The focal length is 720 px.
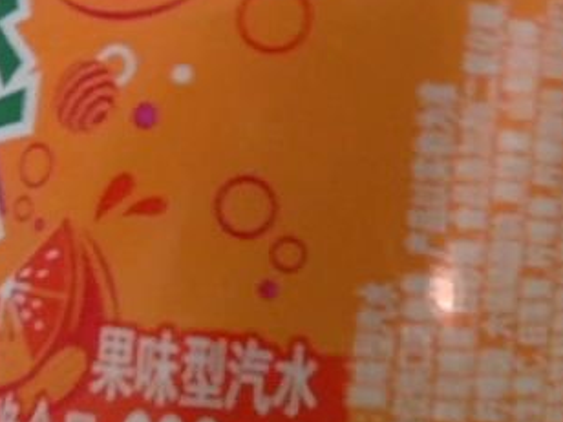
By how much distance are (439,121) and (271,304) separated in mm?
17

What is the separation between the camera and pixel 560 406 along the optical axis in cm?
5.4

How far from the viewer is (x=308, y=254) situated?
5.0cm

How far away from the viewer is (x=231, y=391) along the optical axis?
0.05 m

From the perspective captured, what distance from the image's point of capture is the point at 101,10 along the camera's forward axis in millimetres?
53

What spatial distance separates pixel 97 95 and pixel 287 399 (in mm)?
26

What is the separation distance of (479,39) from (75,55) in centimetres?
3.0

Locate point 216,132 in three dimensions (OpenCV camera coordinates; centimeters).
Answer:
(-0.5, -0.6, 5.0)

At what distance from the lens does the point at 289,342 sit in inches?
1.94

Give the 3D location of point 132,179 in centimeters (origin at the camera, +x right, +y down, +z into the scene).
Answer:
(-1.1, -0.2, 5.2)

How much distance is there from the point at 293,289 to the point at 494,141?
0.060ft

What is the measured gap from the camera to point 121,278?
51 mm

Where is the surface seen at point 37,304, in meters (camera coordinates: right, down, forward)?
(-0.018, 0.007, 0.053)

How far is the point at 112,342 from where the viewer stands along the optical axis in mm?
51

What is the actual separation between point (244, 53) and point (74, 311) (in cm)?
2.2

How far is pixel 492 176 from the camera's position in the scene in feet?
0.17

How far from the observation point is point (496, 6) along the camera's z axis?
52mm
